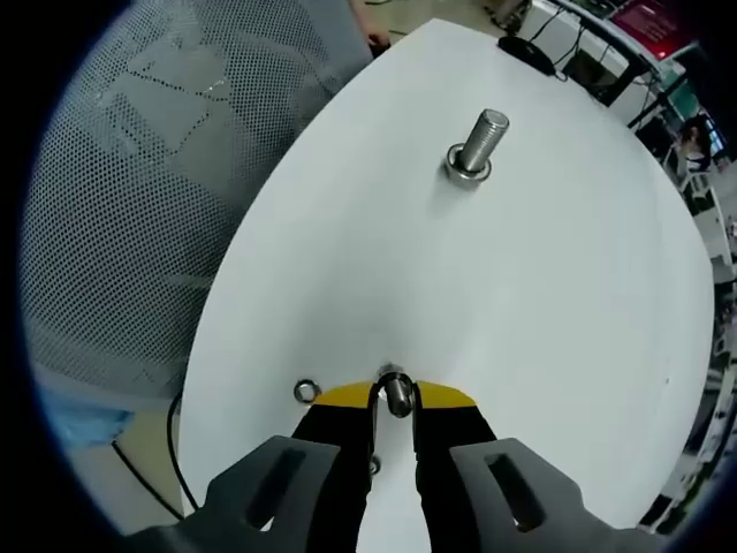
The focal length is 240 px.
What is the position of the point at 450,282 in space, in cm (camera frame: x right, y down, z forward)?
(4.5, 0.4, 16.1)

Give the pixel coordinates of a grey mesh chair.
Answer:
(150, 207)

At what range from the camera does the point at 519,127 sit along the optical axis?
0.196 meters

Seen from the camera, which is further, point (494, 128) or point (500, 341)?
point (500, 341)

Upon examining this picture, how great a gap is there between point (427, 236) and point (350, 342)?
0.089m

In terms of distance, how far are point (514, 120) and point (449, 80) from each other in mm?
88

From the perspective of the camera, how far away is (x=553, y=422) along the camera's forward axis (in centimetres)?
14.3

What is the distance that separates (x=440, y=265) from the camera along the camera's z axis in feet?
0.536

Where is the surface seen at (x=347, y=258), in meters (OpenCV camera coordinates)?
(-0.025, -0.012, 0.162)

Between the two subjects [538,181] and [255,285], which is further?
[538,181]

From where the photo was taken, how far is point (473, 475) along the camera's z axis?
1.70 inches

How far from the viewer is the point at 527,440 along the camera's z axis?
0.459 ft

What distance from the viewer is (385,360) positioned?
0.494ft

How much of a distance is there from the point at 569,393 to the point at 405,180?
0.750ft

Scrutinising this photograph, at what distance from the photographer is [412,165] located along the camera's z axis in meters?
0.178

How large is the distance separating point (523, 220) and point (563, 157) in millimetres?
125

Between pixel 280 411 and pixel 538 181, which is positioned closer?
pixel 280 411

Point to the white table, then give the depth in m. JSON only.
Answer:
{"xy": [553, 288], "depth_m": 0.164}

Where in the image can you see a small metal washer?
[396,394]

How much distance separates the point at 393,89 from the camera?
197 mm
